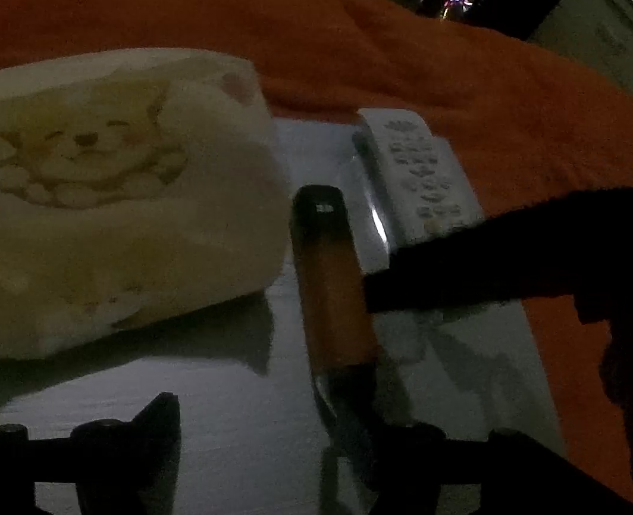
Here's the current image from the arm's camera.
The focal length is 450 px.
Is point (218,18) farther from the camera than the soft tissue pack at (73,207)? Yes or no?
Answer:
Yes.
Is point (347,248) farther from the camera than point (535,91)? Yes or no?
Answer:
No.
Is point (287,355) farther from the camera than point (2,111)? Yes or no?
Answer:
Yes.
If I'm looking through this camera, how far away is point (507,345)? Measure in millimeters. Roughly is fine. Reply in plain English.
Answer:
It's about 243 mm away.
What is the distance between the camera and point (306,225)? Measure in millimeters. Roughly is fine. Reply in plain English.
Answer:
Point (306,225) sits about 212 mm away.
